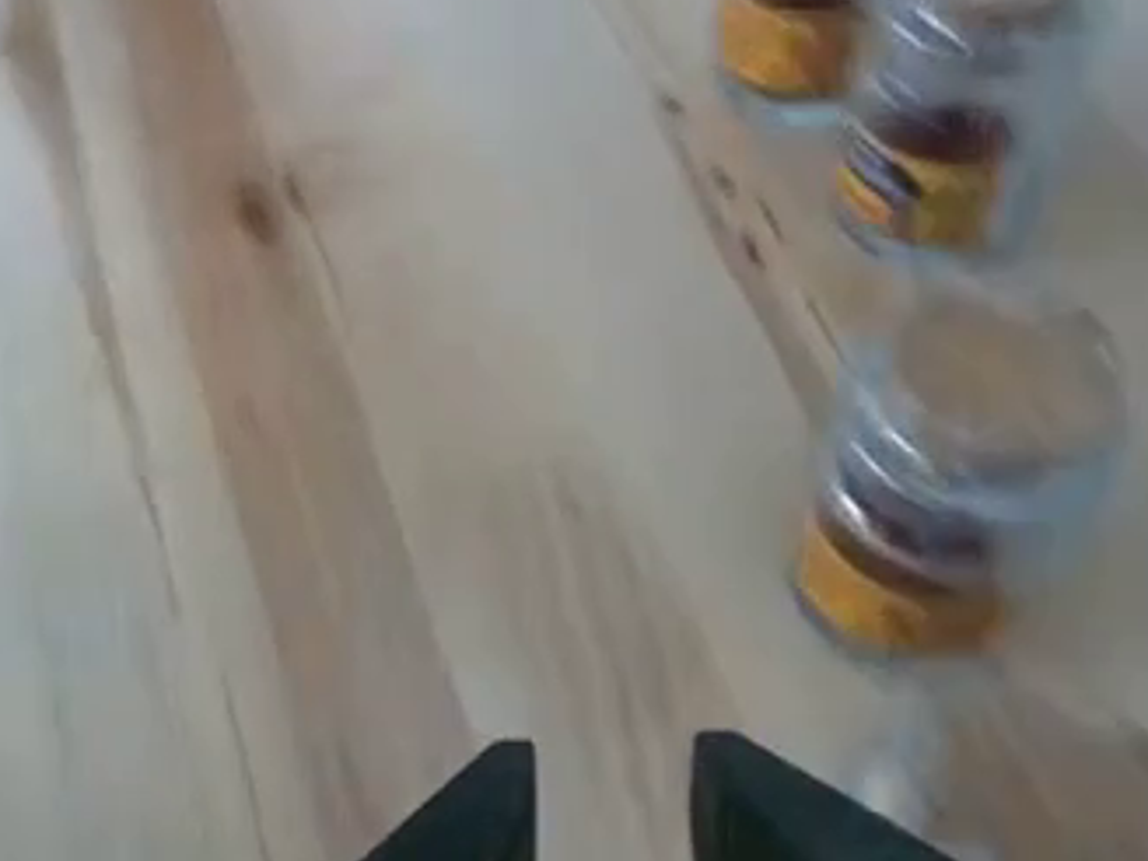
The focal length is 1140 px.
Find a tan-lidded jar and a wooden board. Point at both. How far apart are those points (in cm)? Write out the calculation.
Tan-lidded jar: pixel (978, 404), depth ≈ 14.7 cm
Wooden board: pixel (22, 537), depth ≈ 22.2 cm
Gap across the image ≈ 15.7 cm
Depth gap = 22.2 − 14.7 = 7.5 cm
Straight-line distance = √(gap across the image² + depth gap²) = √(15.7² + 7.5²) = 17.4 cm
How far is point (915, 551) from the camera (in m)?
0.16
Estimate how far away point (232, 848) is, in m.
0.19
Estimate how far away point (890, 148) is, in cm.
21.3
